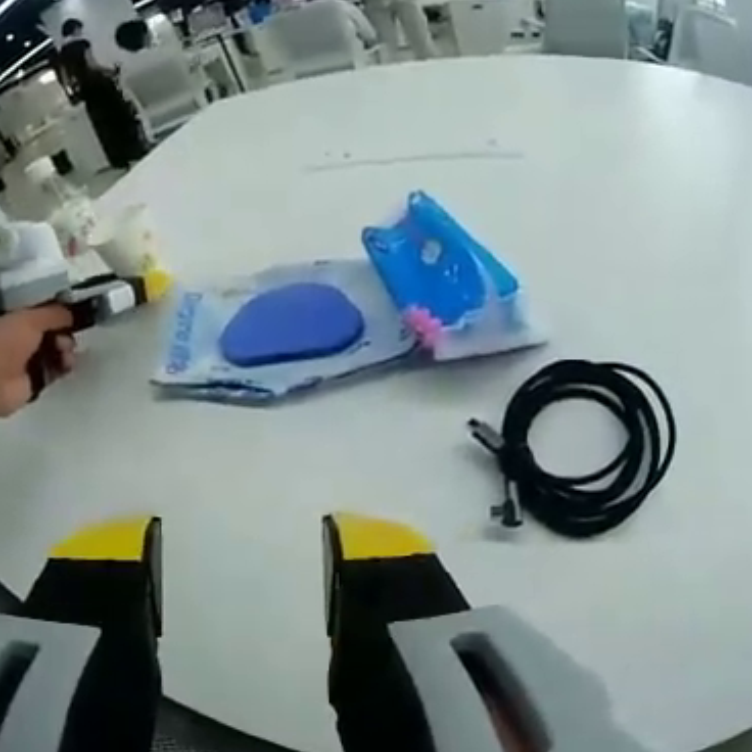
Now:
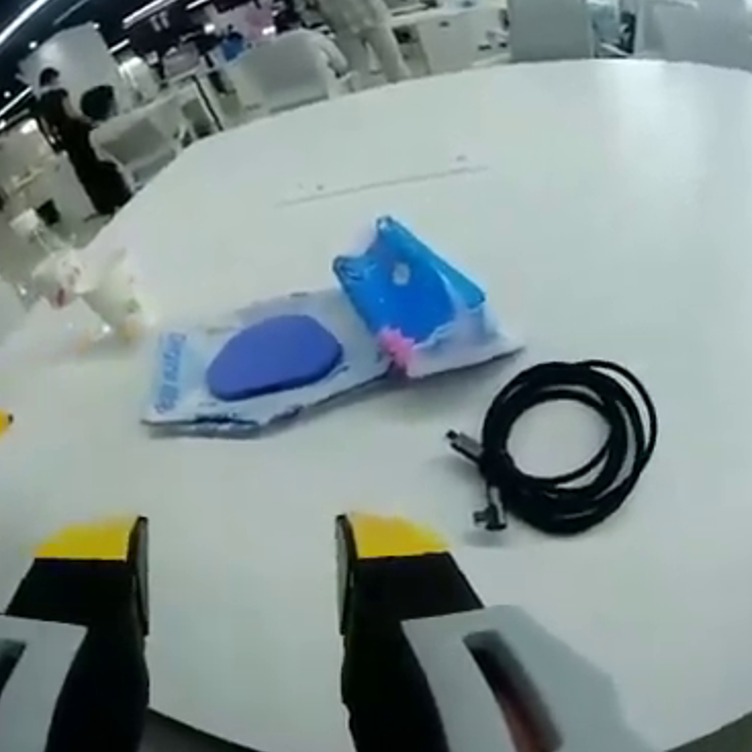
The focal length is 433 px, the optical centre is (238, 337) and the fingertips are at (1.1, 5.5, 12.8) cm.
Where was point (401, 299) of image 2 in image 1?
[429, 278]
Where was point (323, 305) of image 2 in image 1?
[348, 276]
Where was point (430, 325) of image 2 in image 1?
[459, 309]
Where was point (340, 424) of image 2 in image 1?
[359, 400]
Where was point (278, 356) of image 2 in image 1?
[298, 324]
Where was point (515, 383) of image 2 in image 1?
[539, 376]
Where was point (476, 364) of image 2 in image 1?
[501, 352]
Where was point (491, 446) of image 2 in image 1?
[512, 439]
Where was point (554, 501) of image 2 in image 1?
[569, 503]
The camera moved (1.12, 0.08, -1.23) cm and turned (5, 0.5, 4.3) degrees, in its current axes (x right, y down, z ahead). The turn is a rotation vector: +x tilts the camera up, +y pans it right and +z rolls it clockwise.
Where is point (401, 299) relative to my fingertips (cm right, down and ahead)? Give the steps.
Match in image 1: (429, 278)
Lens distortion: too large to triangulate
Depth by eye ~ 27.8 cm
Right of the camera ~ 11.0 cm
Down from the camera ~ -2.6 cm
From the fingertips = (right, down, depth) - fingertips = (11.0, -2.6, 27.8) - (1.1, 5.5, 12.8) = (9.9, -8.1, 15.0) cm
If I closed now, would that point be between the fingertips? no
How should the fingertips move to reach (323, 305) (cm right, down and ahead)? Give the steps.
Match in image 1: (348, 276)
Lens distortion: small
Without the rotation = (348, 276) rotated by (-5, -0.5, -4.3) degrees = (340, 306)
Shift in x = 340 - 323 = 17 px
Pixels from centre = 340 - 238 = 102 px
Depth = (focal length * move right - pixels from centre * move ahead) / shift = (433 * 1.12 - 102 * (-1.23)) / 17 = (484.96 - (-125.46)) / 17 = 610.42 / 17 = 35.9 cm
Right of the camera ~ 7.2 cm
Down from the camera ~ -2.7 cm
From the fingertips = (right, down, depth) - fingertips = (7.2, -2.7, 35.9) - (1.1, 5.5, 12.8) = (6.1, -8.2, 23.1) cm
If I closed now, would that point be between the fingertips? no
